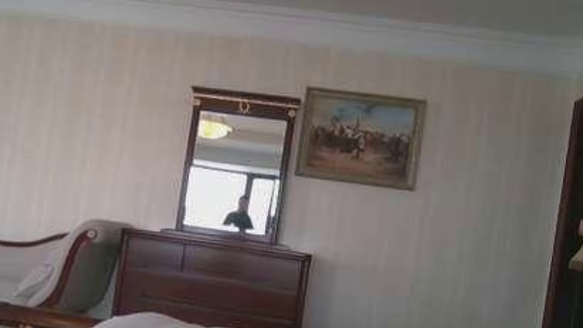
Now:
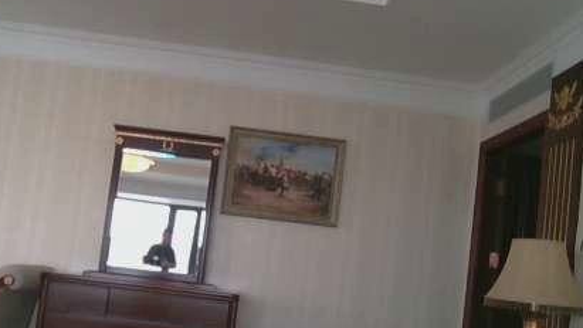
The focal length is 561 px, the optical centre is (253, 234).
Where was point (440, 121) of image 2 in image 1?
[530, 79]
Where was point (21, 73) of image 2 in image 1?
[105, 38]
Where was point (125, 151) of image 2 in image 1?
[202, 113]
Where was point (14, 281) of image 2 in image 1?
[97, 235]
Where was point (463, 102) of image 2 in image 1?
[556, 59]
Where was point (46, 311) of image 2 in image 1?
[125, 265]
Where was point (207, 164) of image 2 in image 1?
[283, 125]
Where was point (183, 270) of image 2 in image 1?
[258, 232]
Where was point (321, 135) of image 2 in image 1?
[400, 95]
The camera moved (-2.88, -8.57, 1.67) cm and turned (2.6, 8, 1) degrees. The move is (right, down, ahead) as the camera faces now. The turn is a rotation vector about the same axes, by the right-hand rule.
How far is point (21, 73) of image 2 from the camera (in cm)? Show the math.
Match in image 1: (105, 38)
Lens distortion: small
Without the rotation = (105, 38) rotated by (-2.6, -8, -1) degrees = (17, 61)
Disparity in y = 61 − 73 = -12 px
Pixels from centre = 61 − 234 = -173 px
Depth = (focal length × move down − pixels from centre × move ahead) / disparity = (561 × (-8.57) − (-173) × 1.67) / (-12) = (-4807.77 − (-288.91)) / (-12) = -4518.86 / (-12) = 376.6 cm
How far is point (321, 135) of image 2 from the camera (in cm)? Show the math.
Match in image 1: (400, 95)
Lens distortion: small
Without the rotation = (400, 95) rotated by (-2.6, -8, -1) degrees = (316, 123)
Disparity in y = 123 − 135 = -12 px
Pixels from centre = 123 − 234 = -111 px
Depth = (focal length × move down − pixels from centre × move ahead) / disparity = (561 × (-8.57) − (-111) × 1.67) / (-12) = (-4807.77 − (-185.37)) / (-12) = -4622.4 / (-12) = 385.2 cm
